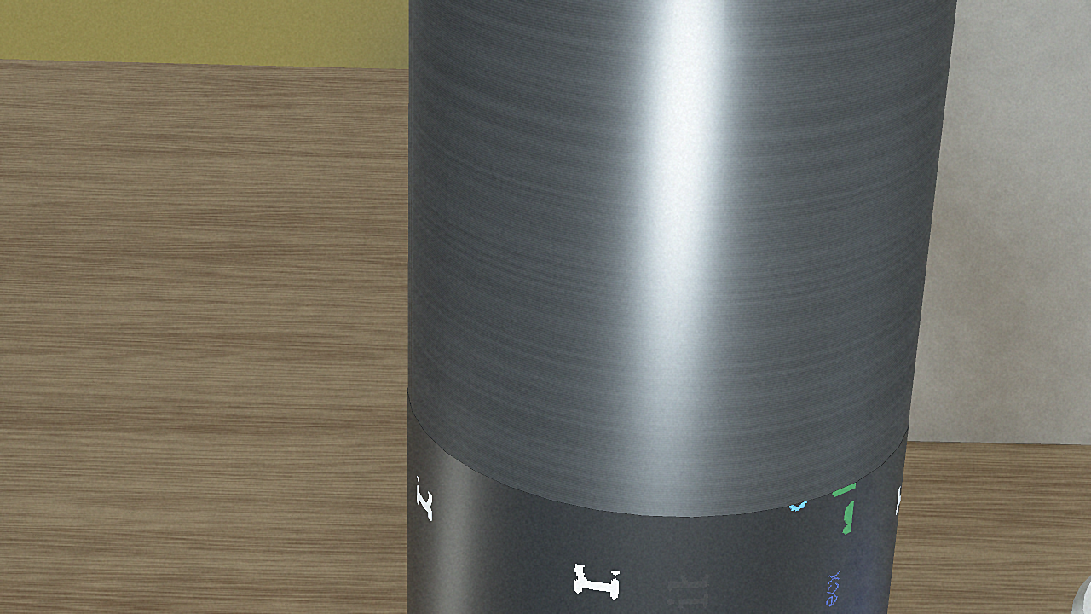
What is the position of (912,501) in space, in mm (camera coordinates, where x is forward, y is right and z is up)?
(3438, 586, -310)

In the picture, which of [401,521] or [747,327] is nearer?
[747,327]

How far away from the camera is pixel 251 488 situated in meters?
3.413

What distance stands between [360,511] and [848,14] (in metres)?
3.085

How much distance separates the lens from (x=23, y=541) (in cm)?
324.7

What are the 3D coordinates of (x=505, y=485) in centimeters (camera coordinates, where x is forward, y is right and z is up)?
(34.7, -0.7, -2.9)

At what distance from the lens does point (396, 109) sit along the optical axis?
5010 millimetres

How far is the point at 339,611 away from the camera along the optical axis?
10.181 feet

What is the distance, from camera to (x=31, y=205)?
14.518 ft

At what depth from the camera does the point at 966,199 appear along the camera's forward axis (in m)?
3.427

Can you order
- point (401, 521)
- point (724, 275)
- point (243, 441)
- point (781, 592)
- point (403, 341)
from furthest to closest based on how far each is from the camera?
point (403, 341) → point (243, 441) → point (401, 521) → point (781, 592) → point (724, 275)

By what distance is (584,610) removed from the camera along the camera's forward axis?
1.145ft

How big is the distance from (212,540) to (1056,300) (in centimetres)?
140.5

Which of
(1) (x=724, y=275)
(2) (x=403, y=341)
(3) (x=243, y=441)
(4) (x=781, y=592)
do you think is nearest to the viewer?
(1) (x=724, y=275)

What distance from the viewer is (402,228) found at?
437.4 cm

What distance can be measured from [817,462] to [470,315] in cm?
6.0

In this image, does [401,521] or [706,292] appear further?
[401,521]

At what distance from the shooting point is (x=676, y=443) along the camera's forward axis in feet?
1.096

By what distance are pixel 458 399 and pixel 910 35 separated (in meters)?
0.093

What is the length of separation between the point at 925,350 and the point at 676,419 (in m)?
3.264

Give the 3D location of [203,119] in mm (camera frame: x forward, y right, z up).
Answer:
(4911, -781, 427)

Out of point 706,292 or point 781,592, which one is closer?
point 706,292

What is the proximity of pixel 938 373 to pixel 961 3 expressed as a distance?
2.074 ft
